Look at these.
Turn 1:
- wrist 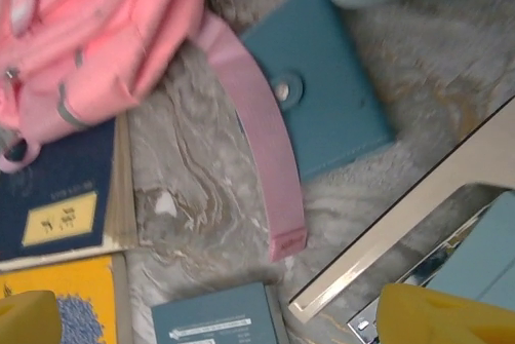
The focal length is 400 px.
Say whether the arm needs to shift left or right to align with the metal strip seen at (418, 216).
Right
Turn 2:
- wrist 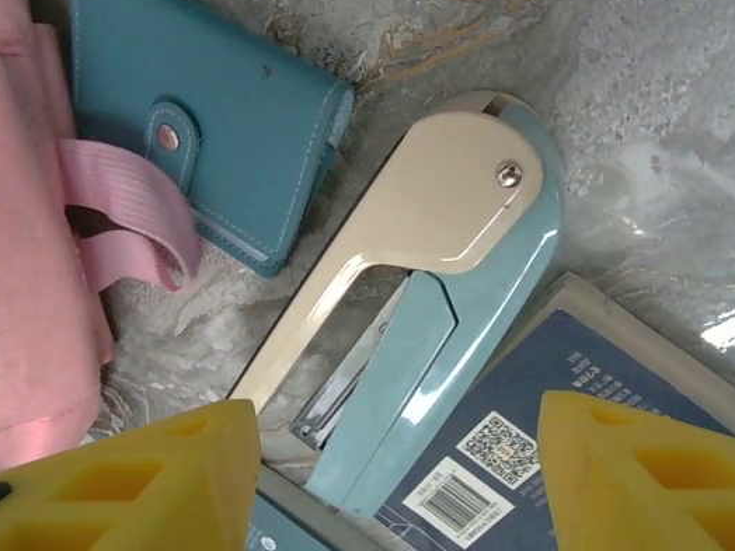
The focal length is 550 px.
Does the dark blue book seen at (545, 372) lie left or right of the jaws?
Right
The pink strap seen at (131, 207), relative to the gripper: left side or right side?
Left
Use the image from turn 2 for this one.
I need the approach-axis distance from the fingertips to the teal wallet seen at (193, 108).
About 4.3 inches
